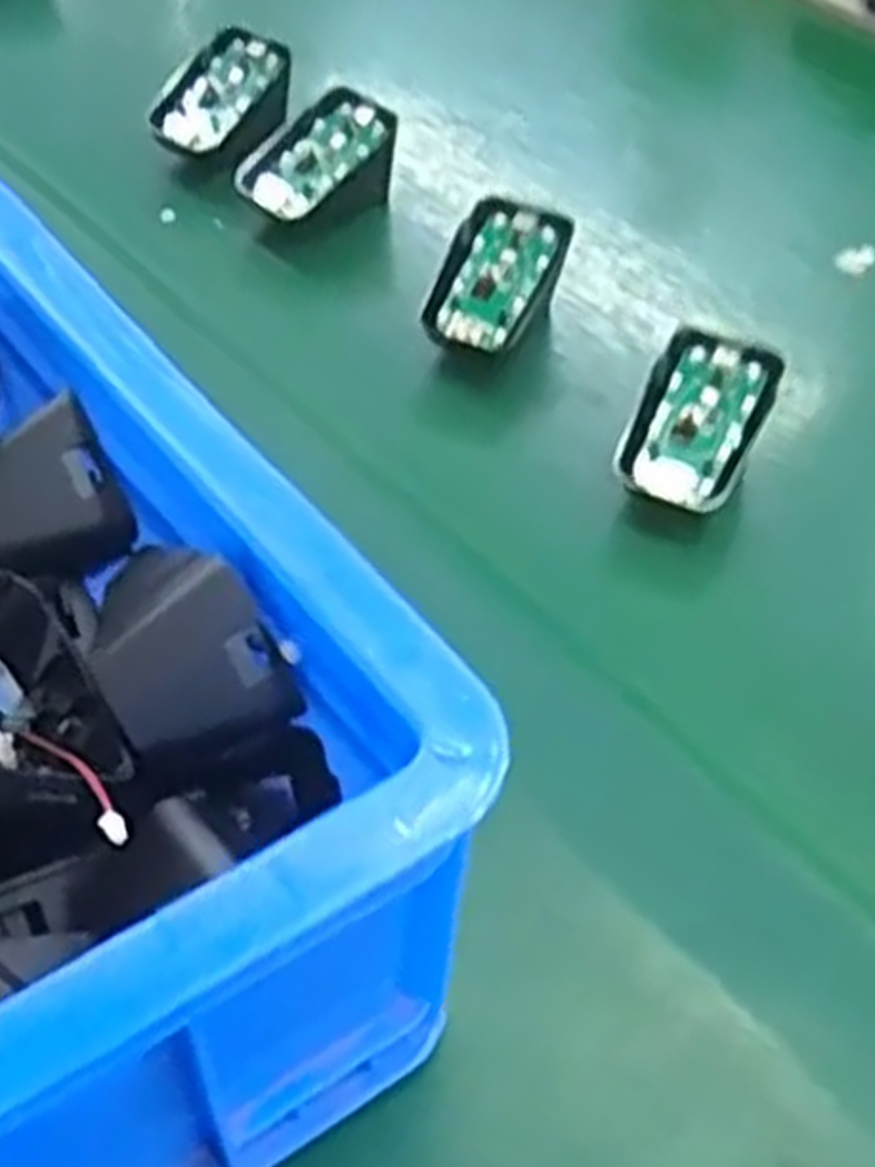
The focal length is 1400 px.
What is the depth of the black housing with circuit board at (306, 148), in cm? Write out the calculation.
Edges: (235, 171), (391, 171)
Physical size ≈ 6.9 cm
Apparent size = 391 − 235 = 156 px
Distance from the camera = focal length × physical size ÷ apparent size = 1400 × 6.9 ÷ 156 = 61.9 cm
